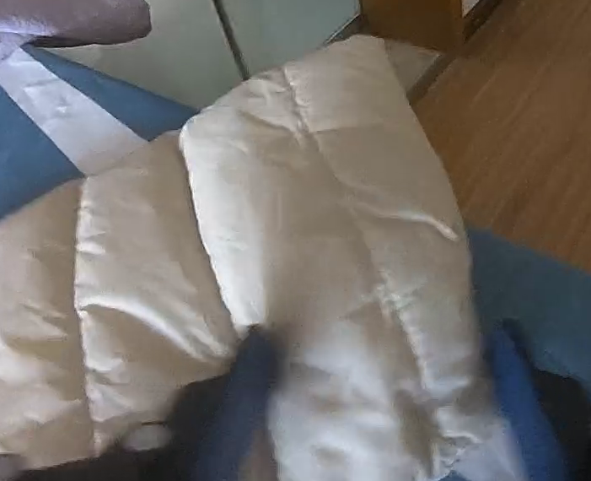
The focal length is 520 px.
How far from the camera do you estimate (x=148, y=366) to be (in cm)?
12.6

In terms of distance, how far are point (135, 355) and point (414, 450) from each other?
0.073m

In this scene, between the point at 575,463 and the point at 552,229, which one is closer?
the point at 575,463

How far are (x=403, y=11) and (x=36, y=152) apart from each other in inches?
53.91

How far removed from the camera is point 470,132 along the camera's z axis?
46.11 inches

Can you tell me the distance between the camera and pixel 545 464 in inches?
2.87

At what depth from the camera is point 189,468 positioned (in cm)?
7.5

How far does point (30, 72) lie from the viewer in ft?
0.934

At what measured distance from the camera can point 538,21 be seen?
1.359 meters

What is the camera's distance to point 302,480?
0.104 meters

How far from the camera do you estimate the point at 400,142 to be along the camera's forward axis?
0.142 metres

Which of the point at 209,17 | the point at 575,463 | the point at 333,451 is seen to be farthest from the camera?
the point at 209,17

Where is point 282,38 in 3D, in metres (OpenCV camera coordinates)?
(-0.048, -0.535, 1.315)

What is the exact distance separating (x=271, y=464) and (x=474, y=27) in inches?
60.74

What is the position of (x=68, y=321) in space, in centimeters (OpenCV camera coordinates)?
(-6.7, 2.4, 14.2)

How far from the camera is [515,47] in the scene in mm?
1307

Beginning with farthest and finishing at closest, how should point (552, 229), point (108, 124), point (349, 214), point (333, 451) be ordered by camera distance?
point (552, 229) → point (108, 124) → point (349, 214) → point (333, 451)

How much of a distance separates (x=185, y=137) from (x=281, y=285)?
73 millimetres

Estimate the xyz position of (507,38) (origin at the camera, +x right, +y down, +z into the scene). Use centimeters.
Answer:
(60.4, -59.2, 134.0)

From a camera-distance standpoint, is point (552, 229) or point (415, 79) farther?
point (415, 79)

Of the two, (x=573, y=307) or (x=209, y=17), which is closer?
(x=573, y=307)

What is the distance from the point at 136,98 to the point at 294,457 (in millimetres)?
189

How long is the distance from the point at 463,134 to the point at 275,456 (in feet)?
3.862
